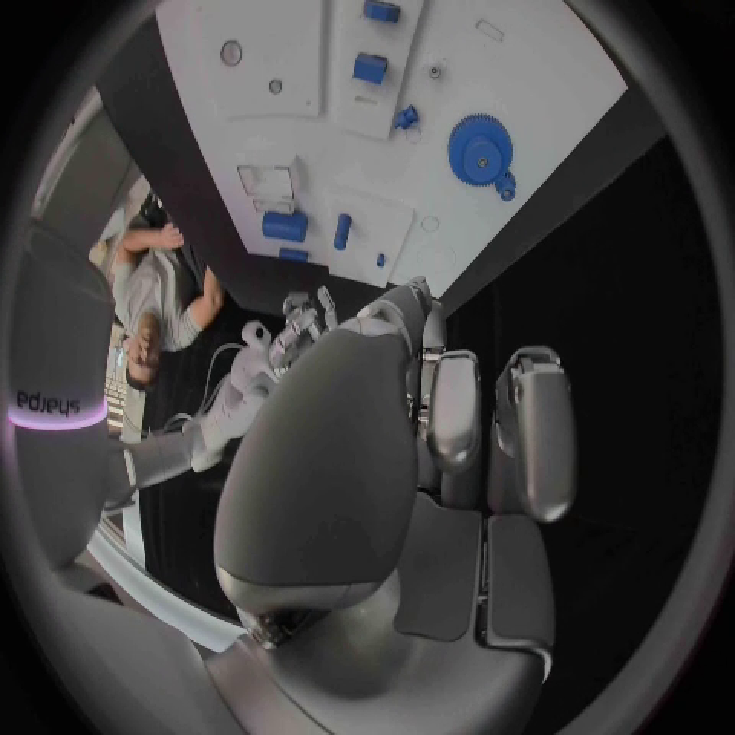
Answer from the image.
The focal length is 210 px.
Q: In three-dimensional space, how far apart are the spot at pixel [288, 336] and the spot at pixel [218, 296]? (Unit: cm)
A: around 75.7 cm
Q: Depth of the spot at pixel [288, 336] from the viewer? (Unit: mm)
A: around 285 mm
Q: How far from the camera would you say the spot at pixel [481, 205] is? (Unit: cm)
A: around 18.8 cm
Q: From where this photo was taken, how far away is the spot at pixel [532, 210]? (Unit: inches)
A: around 6.6 in
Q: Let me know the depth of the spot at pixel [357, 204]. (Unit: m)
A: around 0.214 m
